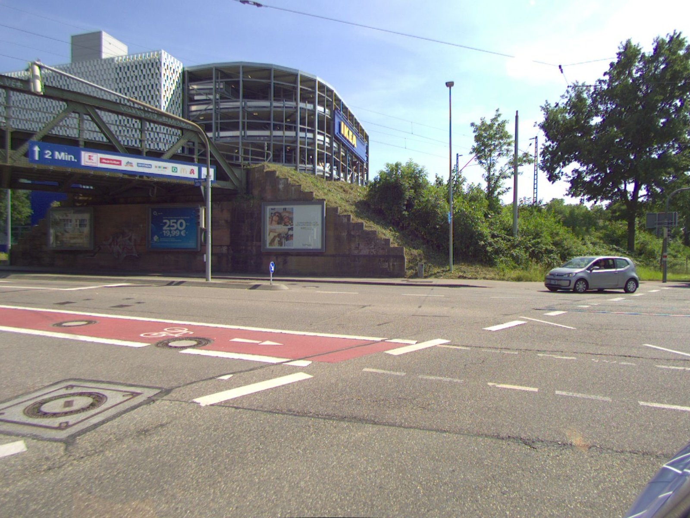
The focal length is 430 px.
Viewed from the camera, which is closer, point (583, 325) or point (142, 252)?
point (583, 325)

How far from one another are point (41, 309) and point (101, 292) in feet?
12.5

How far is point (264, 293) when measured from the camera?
566 inches

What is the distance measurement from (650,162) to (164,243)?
38.8 meters

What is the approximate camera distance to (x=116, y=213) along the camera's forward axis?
2814 cm

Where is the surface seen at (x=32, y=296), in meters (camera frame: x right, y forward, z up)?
(-9.45, 12.70, -1.08)

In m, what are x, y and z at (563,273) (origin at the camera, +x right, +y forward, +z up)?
(8.71, 17.38, -0.57)

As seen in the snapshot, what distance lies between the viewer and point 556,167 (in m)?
44.0

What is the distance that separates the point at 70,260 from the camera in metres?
29.1

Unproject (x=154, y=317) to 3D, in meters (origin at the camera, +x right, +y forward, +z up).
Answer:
(-4.17, 9.23, -1.23)

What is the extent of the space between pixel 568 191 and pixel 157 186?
42.5 meters

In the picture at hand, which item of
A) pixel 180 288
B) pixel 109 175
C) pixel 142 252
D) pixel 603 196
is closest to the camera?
pixel 180 288

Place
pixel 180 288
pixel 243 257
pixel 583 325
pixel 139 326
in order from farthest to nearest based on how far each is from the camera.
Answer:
pixel 243 257, pixel 180 288, pixel 583 325, pixel 139 326

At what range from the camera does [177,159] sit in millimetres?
23489

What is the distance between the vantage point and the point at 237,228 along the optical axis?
25868 mm

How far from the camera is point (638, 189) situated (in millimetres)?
42547

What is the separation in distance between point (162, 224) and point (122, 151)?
19.3 ft

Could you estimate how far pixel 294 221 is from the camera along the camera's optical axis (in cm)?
2462

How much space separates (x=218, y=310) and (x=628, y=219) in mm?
43600

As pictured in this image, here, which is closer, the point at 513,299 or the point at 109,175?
the point at 513,299

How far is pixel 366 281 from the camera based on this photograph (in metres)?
20.7

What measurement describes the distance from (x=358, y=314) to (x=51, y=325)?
20.4 ft

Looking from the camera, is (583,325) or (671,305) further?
(671,305)
